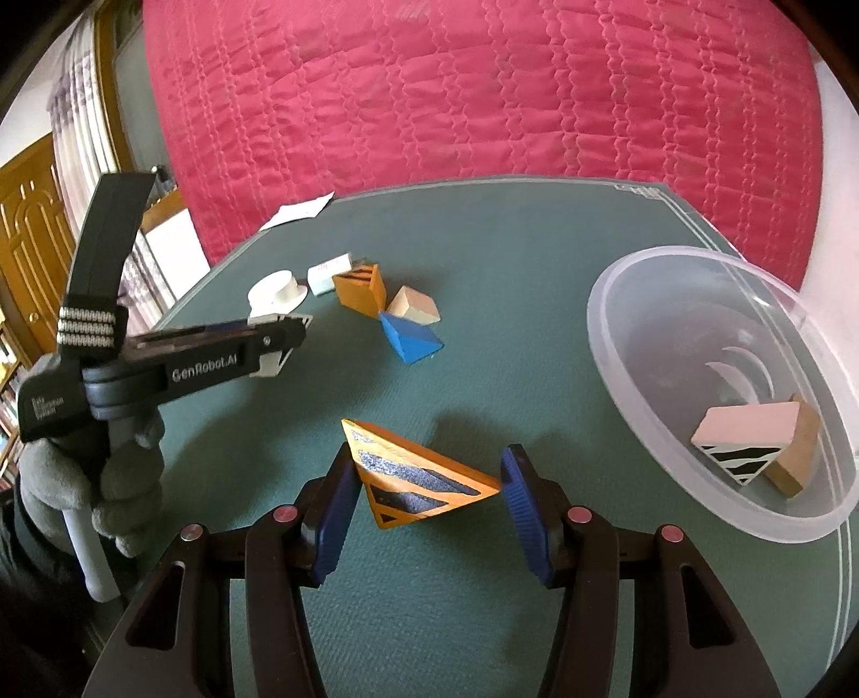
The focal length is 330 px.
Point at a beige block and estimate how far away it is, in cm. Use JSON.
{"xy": [409, 304], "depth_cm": 22.5}
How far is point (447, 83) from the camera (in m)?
0.428
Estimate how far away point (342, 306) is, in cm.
27.6
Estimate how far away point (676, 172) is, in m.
0.407
